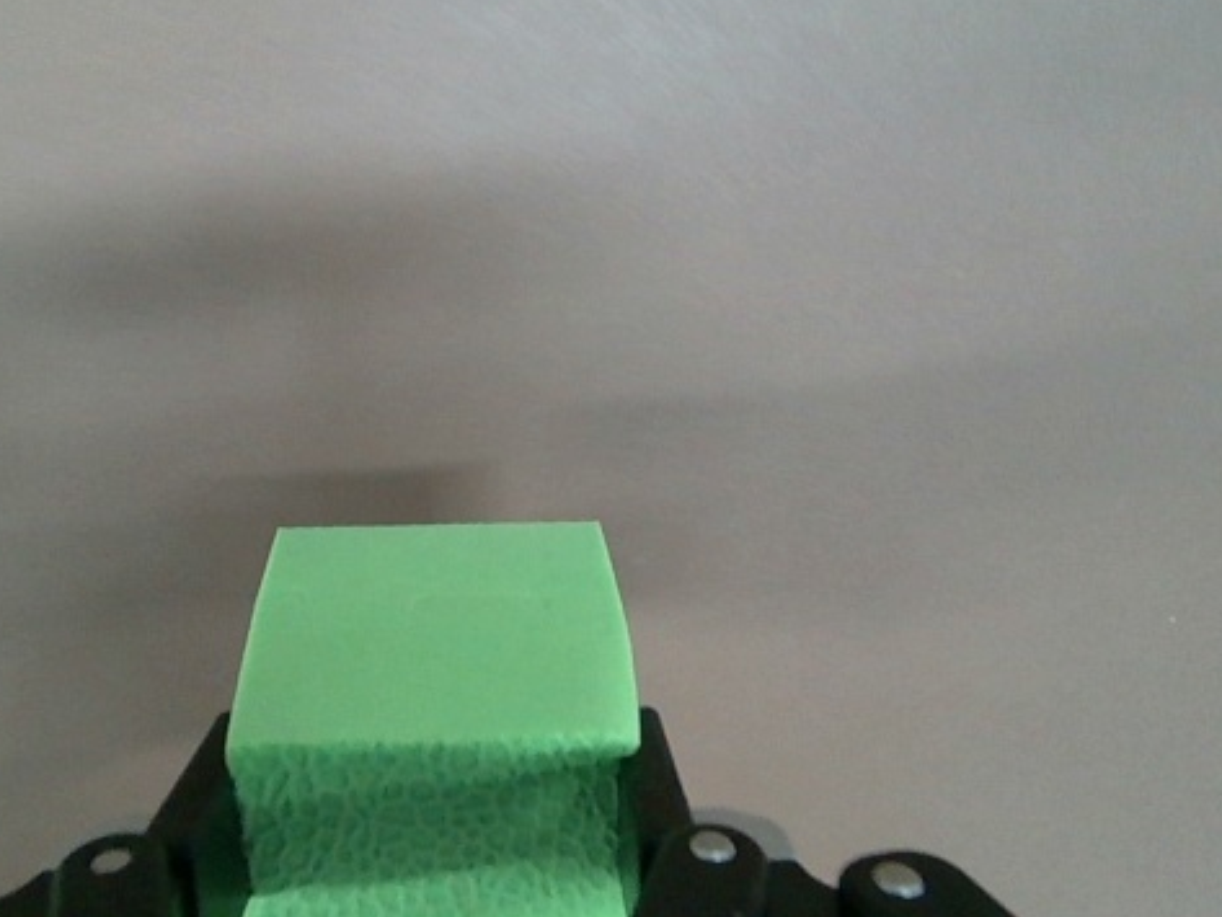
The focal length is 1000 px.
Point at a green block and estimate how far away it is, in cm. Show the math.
Pixel: (432, 729)
Opposite edges: (231, 763), (618, 763)
Size in pixels = 618 - 231 = 387 px
True size ≈ 5.4 cm
Distance from the camera = focal length * true size / size in pixels = 1000 * 5.4 / 387 = 14.0 cm
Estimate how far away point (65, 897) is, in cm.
10.6
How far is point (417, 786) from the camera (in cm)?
14.0
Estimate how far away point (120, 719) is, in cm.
28.1
